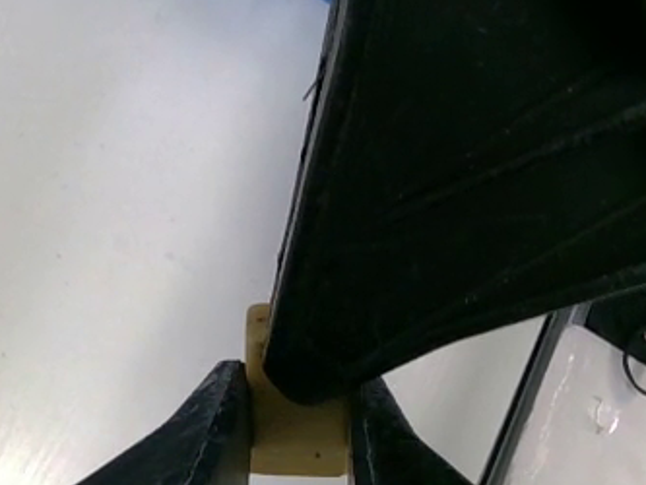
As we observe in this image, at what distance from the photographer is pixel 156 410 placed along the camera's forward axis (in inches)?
13.89

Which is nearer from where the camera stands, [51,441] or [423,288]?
[423,288]

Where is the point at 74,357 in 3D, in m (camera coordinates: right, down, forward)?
(-0.114, 0.053, 0.349)

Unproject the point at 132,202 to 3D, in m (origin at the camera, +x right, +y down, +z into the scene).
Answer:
(-0.093, -0.019, 0.375)

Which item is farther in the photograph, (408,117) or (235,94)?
(235,94)

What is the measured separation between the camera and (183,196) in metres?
0.383

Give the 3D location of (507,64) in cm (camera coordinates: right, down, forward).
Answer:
(2.5, -2.4, 10.4)

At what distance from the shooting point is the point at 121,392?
35.0cm

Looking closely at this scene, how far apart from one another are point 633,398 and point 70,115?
0.339m

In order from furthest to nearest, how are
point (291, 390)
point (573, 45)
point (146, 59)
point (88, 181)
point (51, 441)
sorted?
point (146, 59), point (88, 181), point (51, 441), point (291, 390), point (573, 45)

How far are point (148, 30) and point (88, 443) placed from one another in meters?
0.209

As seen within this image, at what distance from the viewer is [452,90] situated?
10.6cm

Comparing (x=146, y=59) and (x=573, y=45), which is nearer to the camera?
(x=573, y=45)

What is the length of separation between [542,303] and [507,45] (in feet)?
0.127

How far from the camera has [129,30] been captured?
397mm

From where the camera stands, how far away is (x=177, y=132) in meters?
0.391

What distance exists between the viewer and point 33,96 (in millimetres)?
374

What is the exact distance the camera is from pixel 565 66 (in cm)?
10.4

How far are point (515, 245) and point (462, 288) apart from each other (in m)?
0.011

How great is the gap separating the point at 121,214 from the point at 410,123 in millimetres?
285

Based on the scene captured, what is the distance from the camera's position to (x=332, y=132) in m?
0.109

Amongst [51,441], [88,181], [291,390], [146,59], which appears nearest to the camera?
[291,390]

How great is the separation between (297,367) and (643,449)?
35.9 centimetres
